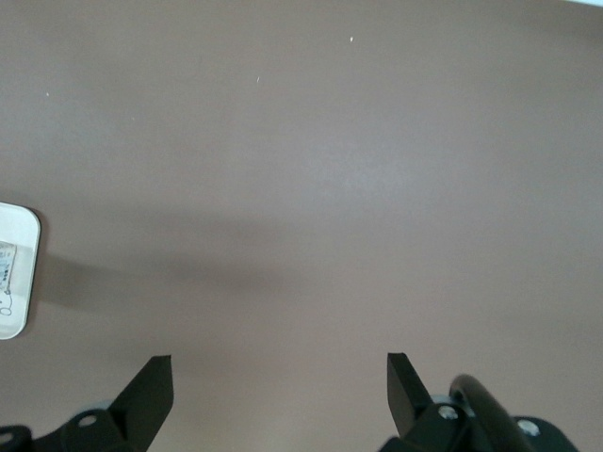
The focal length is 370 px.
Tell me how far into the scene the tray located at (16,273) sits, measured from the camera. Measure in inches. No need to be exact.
23 inches.

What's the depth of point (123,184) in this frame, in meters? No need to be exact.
0.57 meters.

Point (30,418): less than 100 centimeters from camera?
Yes.

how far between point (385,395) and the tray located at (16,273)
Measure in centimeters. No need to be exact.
64 centimeters.

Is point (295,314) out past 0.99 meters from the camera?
No.

